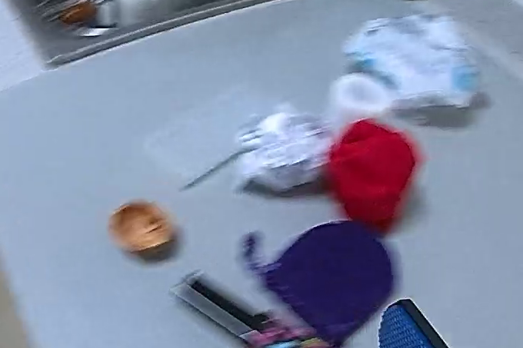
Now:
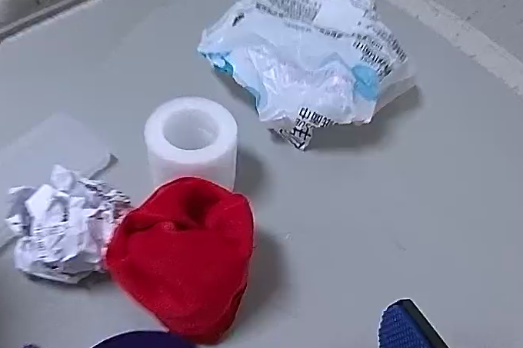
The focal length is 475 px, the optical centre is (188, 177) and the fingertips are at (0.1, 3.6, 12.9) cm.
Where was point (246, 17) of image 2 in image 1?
[379, 31]
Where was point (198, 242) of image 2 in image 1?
[392, 151]
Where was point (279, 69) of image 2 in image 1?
[408, 66]
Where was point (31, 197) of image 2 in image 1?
[264, 120]
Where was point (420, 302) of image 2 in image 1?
[503, 236]
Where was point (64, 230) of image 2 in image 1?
[294, 142]
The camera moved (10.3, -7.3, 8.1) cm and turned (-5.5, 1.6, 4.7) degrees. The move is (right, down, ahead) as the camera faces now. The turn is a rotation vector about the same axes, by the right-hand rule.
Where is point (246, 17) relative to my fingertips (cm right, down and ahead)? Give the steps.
Match in image 1: (379, 31)
Lens distortion: too large to triangulate
Estimated depth: about 26.6 cm
Right of the camera: about 3.4 cm
Down from the camera: about -9.4 cm
From the fingertips = (right, down, depth) - fingertips = (3.4, -9.4, 26.6) - (0.1, 3.6, 12.9) = (3.3, -13.0, 13.7) cm
Would closing now pinch that exact spot? no
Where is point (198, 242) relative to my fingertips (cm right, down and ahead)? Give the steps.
Match in image 1: (392, 151)
Lens distortion: too large to triangulate
Estimated depth: about 17.0 cm
Right of the camera = (x - centre x) * depth / focal length = (198 - 188) * 17.0 / 475 = 0.4 cm
Down from the camera = (y - centre y) * depth / focal length = (242 - 177) * 17.0 / 475 = 2.3 cm
From the fingertips = (right, down, depth) - fingertips = (0.4, 2.3, 17.0) - (0.1, 3.6, 12.9) = (0.3, -1.3, 4.1) cm
Would closing now pinch that exact spot? no
